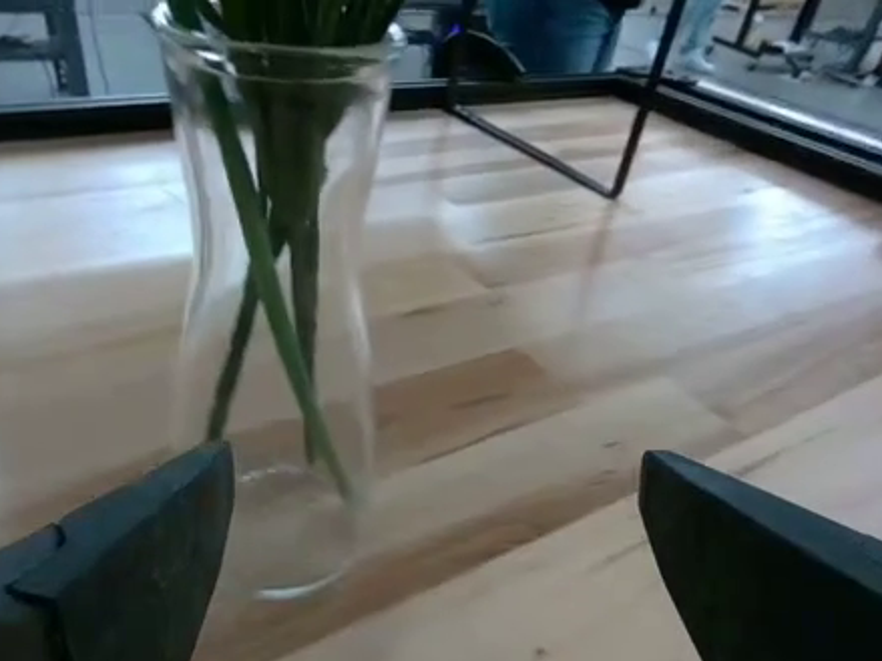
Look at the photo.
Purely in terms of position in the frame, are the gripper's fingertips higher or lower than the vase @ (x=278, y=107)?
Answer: The gripper's fingertips are lower in the frame.
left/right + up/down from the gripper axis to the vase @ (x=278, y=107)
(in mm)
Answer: Move the gripper 30 mm to the left and 59 mm up.
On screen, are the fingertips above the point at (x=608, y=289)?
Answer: No.
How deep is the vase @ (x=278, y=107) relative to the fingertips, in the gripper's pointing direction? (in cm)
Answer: 2.8 cm.
